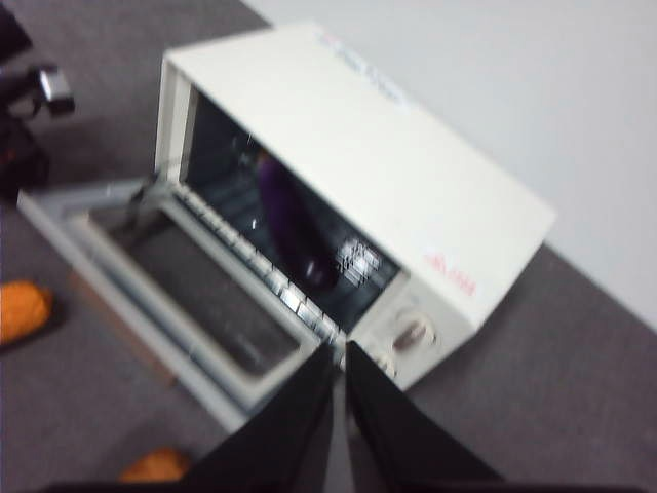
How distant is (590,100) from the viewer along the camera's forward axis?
647 millimetres

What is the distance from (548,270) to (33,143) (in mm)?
712

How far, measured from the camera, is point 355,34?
0.827 metres

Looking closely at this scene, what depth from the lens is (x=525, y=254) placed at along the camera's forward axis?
417 mm

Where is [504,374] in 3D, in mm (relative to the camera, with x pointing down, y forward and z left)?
(164, 589, -213)

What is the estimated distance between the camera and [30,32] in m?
0.663

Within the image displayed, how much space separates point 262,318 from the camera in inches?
20.26

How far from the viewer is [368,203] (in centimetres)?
38.3

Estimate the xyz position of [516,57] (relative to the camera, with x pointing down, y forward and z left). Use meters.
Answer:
(-0.275, 0.680, -0.263)

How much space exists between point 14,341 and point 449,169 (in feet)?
1.416

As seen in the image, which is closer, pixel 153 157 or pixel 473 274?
pixel 473 274

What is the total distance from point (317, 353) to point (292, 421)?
0.099ft

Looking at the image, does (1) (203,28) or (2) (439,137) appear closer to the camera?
(2) (439,137)

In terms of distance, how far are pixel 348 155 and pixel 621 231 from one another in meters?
0.516

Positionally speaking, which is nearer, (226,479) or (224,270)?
(226,479)

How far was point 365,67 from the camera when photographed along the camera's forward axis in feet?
1.719

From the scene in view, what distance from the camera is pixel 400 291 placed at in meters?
0.375
